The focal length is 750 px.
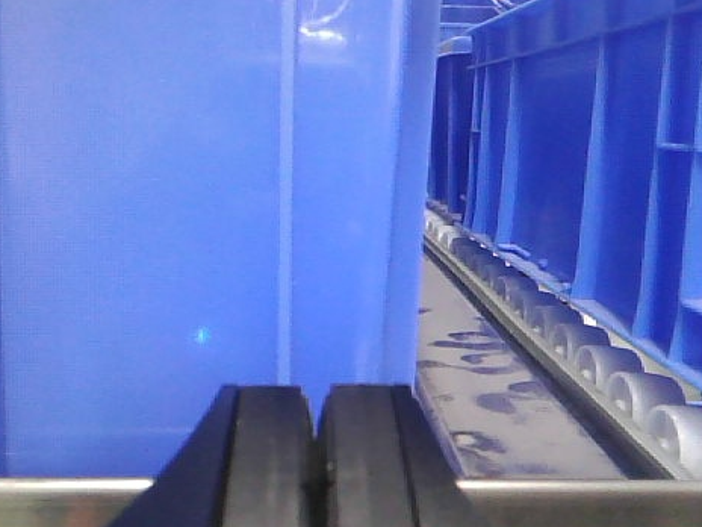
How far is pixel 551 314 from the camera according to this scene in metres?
0.389

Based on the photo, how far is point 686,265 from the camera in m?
0.274

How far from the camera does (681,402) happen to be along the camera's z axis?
28.5 cm

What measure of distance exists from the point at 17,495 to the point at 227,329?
69mm

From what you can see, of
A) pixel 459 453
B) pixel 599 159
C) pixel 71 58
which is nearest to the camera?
pixel 71 58

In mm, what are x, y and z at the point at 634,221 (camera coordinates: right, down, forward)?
(120, -18, 327)

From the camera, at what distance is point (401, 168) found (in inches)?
7.85

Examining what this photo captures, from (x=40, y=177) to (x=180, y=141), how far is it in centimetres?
3.6

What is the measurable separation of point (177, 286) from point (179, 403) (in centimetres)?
3.4

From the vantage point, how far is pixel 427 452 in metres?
0.093

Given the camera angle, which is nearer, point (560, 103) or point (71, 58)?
point (71, 58)

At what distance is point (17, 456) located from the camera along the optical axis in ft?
0.657

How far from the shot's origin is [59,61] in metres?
0.173

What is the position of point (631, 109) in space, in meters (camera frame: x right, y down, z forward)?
(0.121, -0.067, 0.332)

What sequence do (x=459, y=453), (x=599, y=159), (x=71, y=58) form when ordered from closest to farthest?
(x=71, y=58) → (x=459, y=453) → (x=599, y=159)

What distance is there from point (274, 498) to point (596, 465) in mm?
220

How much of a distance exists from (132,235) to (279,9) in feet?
0.220

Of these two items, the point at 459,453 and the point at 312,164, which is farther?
the point at 459,453

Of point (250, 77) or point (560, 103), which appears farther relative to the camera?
point (560, 103)

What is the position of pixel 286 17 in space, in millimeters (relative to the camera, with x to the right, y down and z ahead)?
(-16, -60, 179)

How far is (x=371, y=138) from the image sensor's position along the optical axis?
0.191 m

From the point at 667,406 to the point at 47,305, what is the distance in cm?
21.7

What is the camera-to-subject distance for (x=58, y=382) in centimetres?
19.7
